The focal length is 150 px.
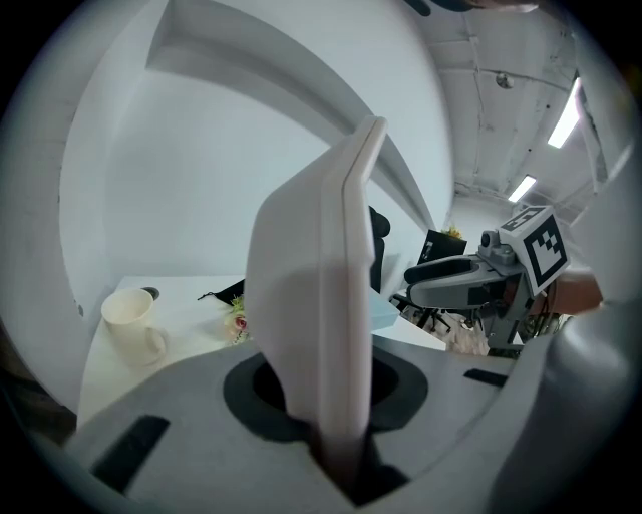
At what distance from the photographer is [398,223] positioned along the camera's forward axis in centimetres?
135.5

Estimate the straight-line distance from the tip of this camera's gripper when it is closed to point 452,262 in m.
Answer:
0.20

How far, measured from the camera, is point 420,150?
0.85m

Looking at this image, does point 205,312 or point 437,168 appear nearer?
point 205,312

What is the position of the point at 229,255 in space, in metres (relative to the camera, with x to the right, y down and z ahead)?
(-0.317, 0.000, 0.482)

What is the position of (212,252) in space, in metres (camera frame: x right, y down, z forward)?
(-0.356, -0.010, 0.438)

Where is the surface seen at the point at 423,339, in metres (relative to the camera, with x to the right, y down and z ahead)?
(0.337, 0.275, 0.397)

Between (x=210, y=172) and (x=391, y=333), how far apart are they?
722mm

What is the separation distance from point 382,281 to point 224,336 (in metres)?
1.65

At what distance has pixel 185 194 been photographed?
1.076ft

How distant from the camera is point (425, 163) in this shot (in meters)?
0.99

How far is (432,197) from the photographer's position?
1435mm

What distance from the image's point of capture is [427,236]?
1.19 meters

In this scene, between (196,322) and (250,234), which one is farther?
(250,234)

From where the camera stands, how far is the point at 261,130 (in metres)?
0.39

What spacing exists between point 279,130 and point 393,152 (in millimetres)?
618

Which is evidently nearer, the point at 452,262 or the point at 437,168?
the point at 452,262

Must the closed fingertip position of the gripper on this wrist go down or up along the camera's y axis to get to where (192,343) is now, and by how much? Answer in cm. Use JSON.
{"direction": "down", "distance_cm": 10.7}

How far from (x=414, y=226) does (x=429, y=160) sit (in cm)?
88.4

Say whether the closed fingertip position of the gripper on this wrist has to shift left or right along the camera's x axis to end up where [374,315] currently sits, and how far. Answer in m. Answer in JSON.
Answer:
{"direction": "right", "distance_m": 0.137}

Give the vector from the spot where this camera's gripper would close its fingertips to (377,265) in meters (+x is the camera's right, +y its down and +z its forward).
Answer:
(0.378, 0.015, 0.863)

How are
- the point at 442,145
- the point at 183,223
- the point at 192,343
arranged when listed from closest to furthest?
1. the point at 192,343
2. the point at 183,223
3. the point at 442,145

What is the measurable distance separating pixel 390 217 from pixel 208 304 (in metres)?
1.32

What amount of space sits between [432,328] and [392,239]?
1610mm

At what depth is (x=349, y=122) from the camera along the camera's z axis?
0.56 m

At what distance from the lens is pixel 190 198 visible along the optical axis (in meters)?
0.34

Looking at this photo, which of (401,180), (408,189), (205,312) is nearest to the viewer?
(205,312)
